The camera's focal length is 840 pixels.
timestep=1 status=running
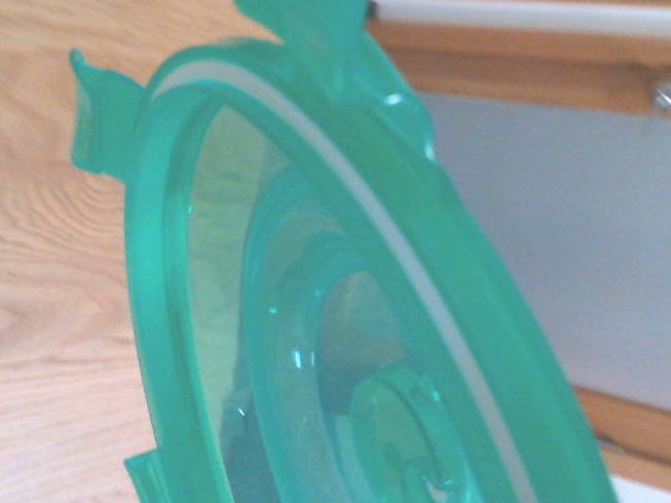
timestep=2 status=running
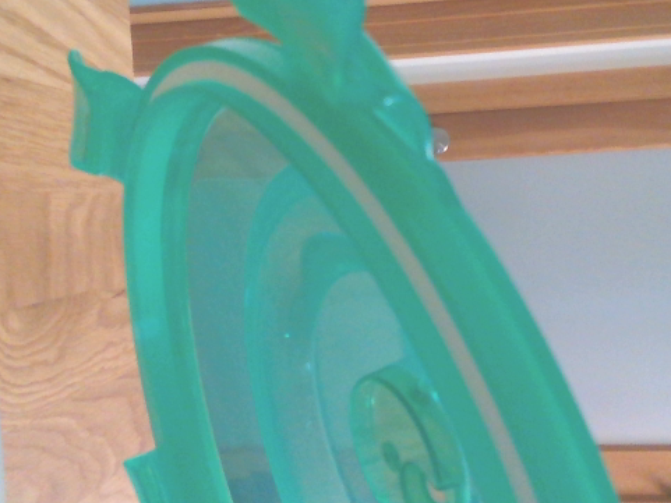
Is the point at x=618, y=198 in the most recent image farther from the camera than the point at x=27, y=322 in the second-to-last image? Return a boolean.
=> true
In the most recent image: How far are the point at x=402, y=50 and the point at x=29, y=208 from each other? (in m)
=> ~1.693m
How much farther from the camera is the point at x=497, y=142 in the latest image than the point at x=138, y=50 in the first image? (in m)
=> 1.619m
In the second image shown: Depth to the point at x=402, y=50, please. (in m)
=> ~2.018m
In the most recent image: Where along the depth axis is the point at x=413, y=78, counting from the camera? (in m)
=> ~2.113m
